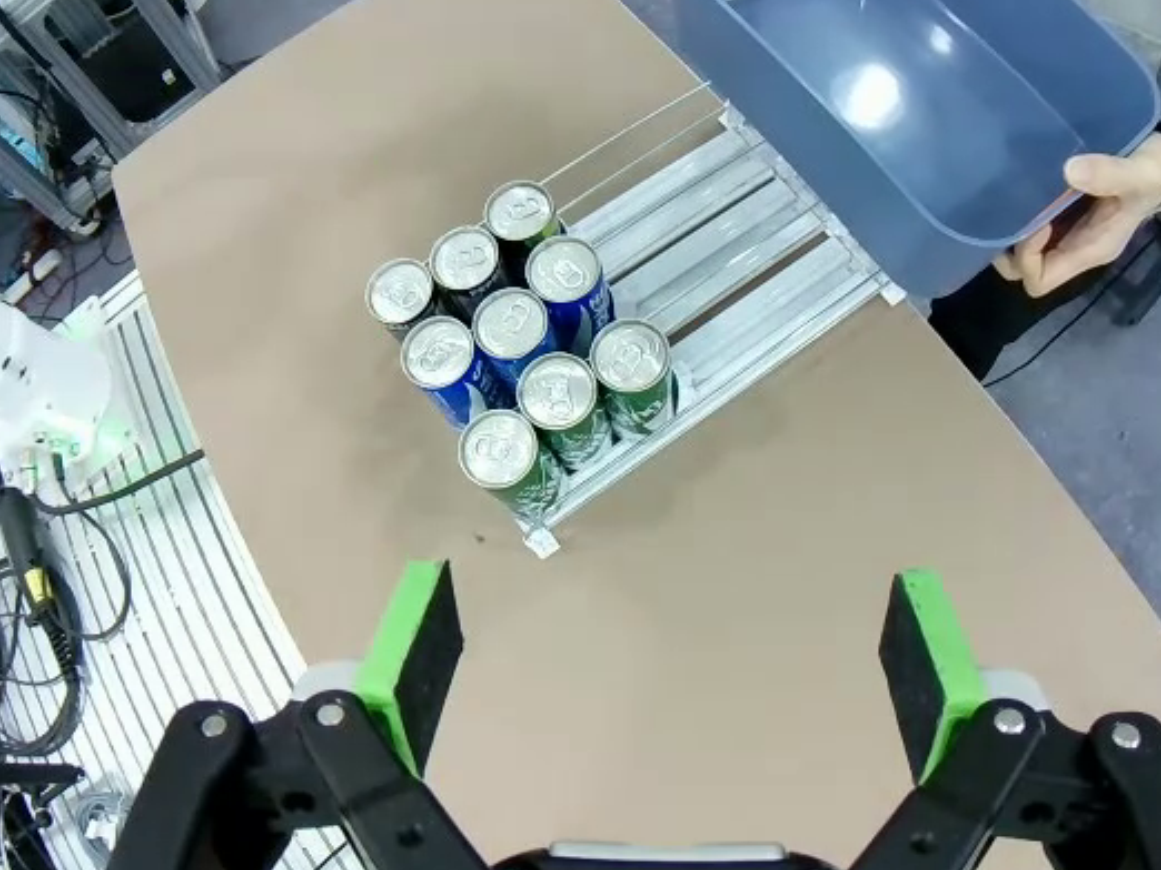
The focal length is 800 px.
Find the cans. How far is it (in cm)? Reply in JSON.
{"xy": [514, 368], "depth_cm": 53.1}
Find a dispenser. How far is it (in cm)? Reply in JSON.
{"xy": [726, 243], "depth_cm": 69.4}
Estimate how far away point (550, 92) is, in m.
0.77
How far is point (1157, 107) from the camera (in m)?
0.39
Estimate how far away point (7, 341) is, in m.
0.65
